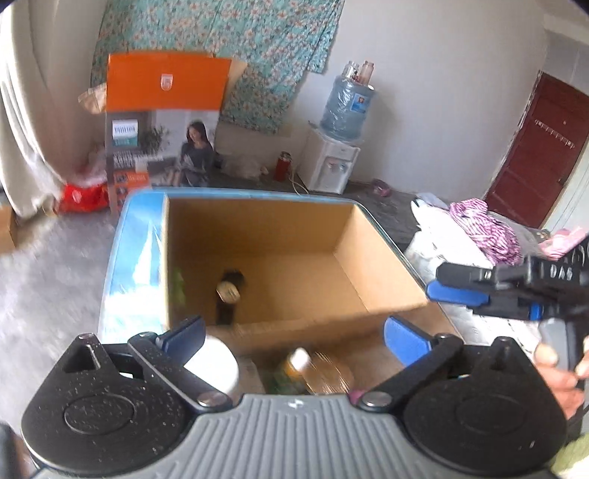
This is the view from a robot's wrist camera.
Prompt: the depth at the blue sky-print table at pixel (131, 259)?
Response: Close to 15.7 in.

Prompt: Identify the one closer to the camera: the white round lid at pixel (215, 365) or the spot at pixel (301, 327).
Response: The white round lid at pixel (215, 365) is closer.

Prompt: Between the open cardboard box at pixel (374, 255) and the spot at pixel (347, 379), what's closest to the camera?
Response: The closer one is the spot at pixel (347, 379).

